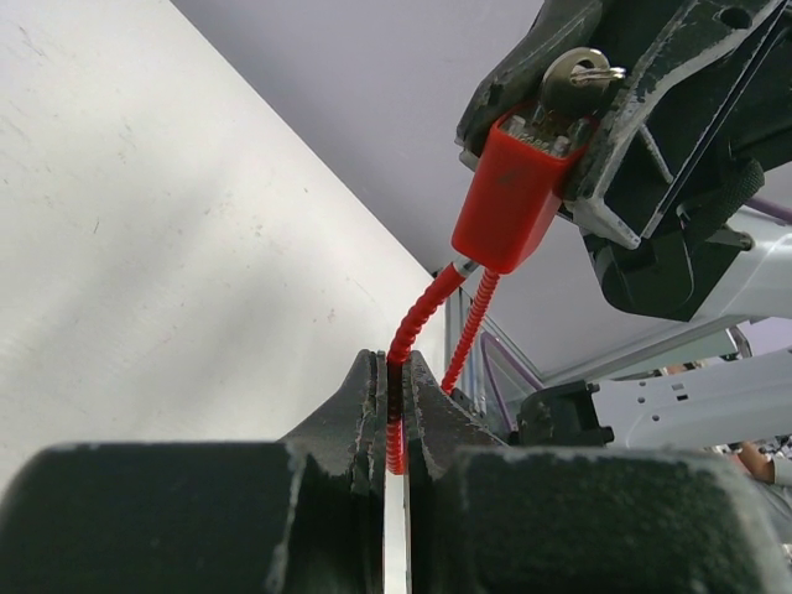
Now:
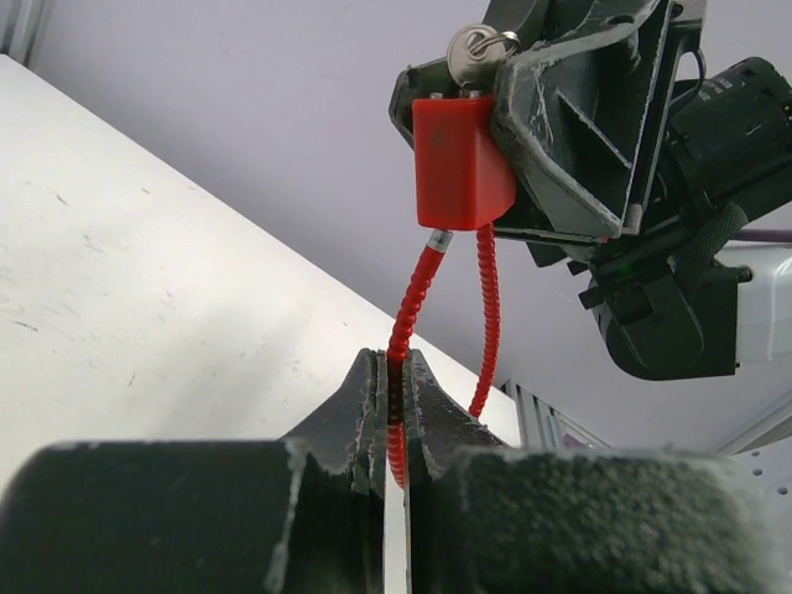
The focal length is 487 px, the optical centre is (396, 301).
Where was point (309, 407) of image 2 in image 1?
[271, 277]
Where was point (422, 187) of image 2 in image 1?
moved
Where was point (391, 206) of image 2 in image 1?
[372, 68]
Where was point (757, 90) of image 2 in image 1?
moved
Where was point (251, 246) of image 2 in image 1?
[214, 80]
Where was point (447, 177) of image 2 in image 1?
moved
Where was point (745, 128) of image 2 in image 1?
moved
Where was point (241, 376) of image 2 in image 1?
[207, 236]
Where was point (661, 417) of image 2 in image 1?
[559, 324]
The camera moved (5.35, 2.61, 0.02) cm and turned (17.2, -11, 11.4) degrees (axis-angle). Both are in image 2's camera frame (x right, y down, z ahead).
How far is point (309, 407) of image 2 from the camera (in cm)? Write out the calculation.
Match in image 1: (271, 277)
Lens distortion: small
Without the rotation = (271, 277) rotated by (-17.2, 11, -11.4) degrees = (377, 440)
Shift in x = 377 - 309 = 68 px
Pixels from centre = 377 - 396 = -19 px
Depth = (focal length · move right - pixels from centre · move ahead) / shift = (487 · 5.35 - (-19) · 0.02) / 68 = (2605.45 - (-0.38)) / 68 = 2605.83 / 68 = 38.3 cm
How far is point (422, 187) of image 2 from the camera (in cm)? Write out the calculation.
Match in image 1: it moved, so can't triangulate
Depth ≈ 11.8 cm
